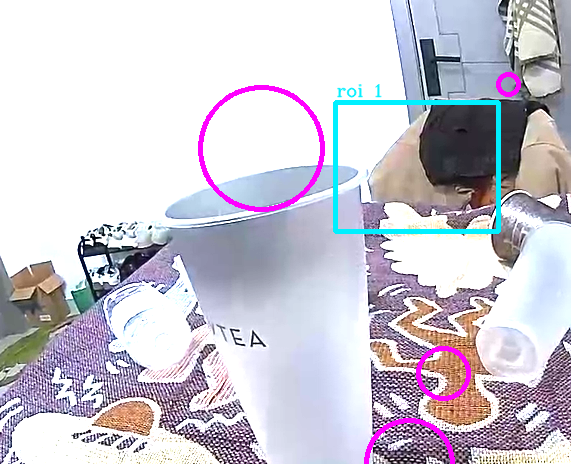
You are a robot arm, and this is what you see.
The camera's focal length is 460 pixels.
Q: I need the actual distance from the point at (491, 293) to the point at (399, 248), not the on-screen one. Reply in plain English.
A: Straight line: 18 cm.
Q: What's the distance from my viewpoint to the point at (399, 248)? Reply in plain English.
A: Somewhere near 60 cm.
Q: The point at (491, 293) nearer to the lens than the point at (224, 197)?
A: No
